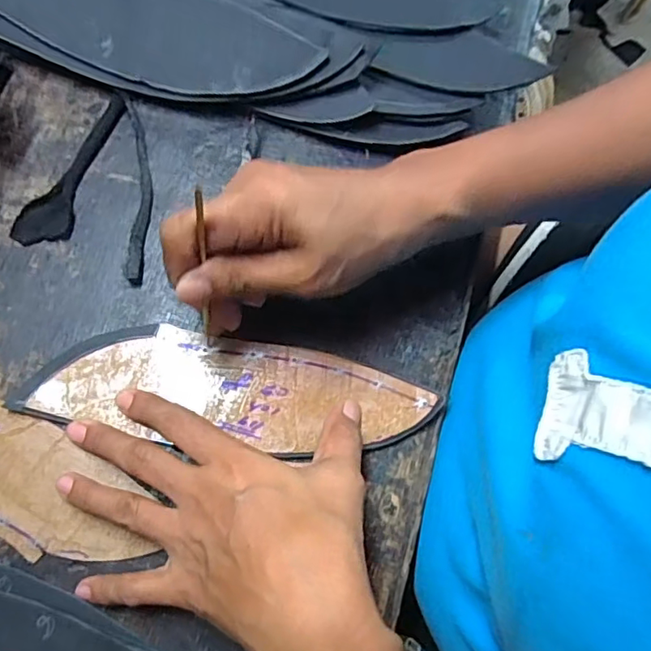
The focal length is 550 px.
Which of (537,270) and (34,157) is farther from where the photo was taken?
(537,270)

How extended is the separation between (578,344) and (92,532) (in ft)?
0.79

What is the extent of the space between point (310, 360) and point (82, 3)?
10.09 inches

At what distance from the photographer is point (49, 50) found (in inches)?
13.70

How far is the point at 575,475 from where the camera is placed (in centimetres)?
19.8

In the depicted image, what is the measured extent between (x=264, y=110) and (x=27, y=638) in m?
0.32

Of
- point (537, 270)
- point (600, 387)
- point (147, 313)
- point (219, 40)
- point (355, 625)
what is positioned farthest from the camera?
point (537, 270)

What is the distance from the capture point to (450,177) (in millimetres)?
281

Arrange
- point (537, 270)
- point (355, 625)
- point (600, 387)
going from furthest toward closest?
1. point (537, 270)
2. point (600, 387)
3. point (355, 625)

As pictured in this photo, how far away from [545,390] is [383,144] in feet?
0.62

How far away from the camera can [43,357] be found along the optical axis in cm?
29.7

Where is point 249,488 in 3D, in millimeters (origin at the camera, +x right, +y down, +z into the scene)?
(-33, 70, 229)

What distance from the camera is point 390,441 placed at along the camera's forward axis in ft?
0.97

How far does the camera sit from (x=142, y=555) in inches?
10.46

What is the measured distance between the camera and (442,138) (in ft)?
1.16

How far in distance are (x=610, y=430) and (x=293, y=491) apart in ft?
0.39

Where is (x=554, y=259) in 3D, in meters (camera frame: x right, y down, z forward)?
(0.154, -0.041, 0.413)

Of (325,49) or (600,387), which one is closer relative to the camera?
(600,387)

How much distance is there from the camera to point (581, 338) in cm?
22.2

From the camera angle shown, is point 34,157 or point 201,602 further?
point 34,157

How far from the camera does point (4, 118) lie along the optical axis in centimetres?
34.6

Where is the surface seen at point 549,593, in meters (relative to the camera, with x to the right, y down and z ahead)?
(0.073, 0.089, 0.182)

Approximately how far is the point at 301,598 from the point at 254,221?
15.2 centimetres
